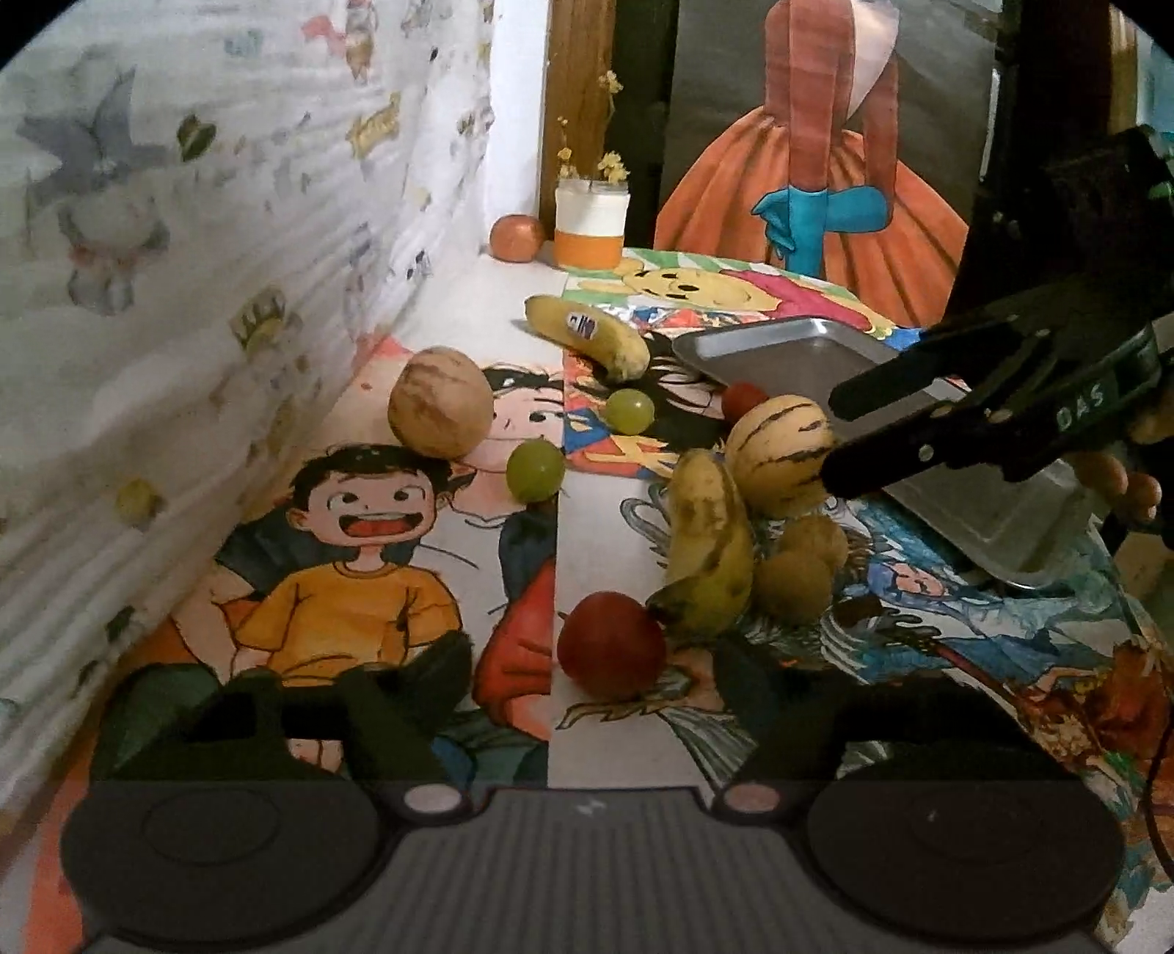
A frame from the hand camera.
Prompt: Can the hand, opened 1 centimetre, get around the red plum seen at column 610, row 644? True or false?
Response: False

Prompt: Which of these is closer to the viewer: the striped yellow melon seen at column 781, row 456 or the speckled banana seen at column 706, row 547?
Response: The speckled banana

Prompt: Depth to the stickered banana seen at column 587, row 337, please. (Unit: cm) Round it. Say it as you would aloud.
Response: Thirty-five centimetres

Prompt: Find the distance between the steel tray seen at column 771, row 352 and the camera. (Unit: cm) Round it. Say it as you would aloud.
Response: Forty centimetres

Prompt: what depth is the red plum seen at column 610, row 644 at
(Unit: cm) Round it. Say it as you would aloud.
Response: Fifteen centimetres

